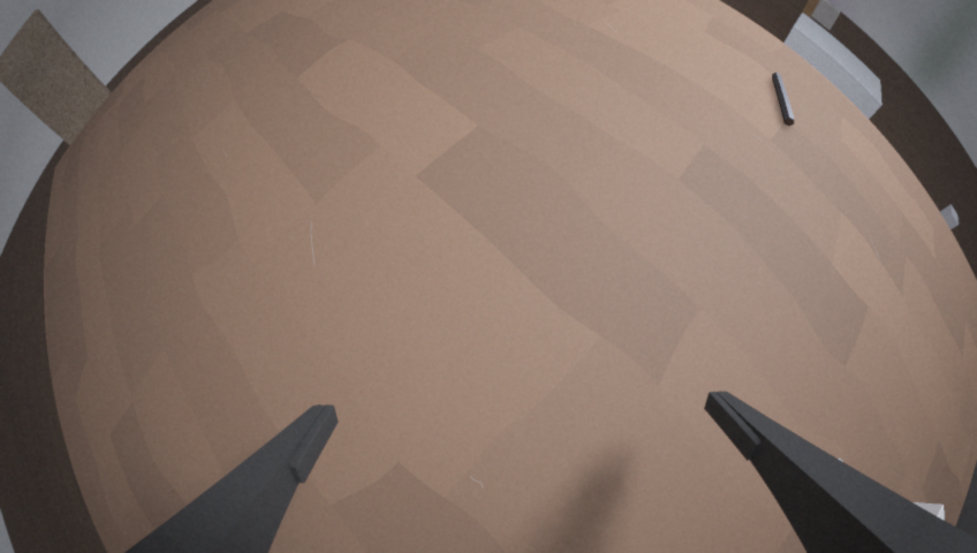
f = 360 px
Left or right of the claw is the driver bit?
right
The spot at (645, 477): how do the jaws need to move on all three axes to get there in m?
0.043 right / 0.036 down / 0.008 forward
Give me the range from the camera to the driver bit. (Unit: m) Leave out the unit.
0.152
